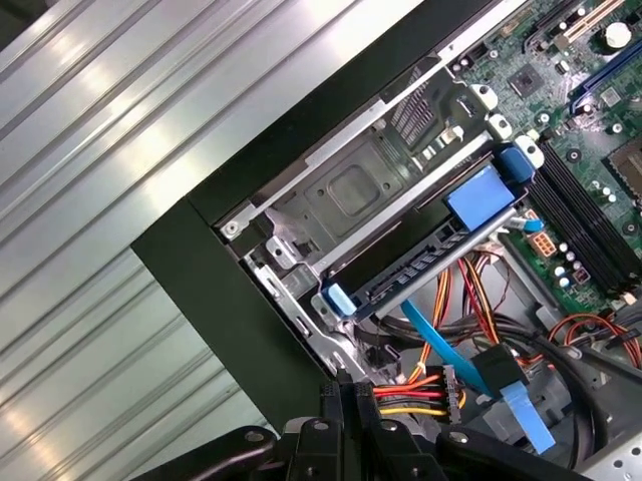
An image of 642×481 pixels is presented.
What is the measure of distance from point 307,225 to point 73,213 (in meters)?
0.217

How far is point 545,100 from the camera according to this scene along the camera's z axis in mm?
318

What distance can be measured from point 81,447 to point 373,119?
0.397 metres

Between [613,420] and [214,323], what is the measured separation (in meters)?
0.246

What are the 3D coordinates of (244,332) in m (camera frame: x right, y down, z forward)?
(-0.035, 0.039, 0.181)

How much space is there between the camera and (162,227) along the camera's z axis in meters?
0.180

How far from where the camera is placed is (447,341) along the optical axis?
0.921 ft

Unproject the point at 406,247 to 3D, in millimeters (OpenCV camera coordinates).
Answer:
(42, 1, 194)

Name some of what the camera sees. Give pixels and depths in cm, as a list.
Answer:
- disk [421,269]: 20.1 cm

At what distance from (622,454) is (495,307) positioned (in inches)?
6.30

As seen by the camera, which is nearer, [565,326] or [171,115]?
[565,326]

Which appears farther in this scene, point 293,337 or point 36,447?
point 36,447

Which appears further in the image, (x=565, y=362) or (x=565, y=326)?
(x=565, y=326)

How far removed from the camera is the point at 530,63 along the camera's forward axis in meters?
0.317

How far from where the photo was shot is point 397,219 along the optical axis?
196 millimetres

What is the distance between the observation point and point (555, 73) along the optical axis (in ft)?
1.039

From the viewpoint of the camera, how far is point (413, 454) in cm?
9.3

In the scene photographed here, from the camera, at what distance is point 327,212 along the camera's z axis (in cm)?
34.4
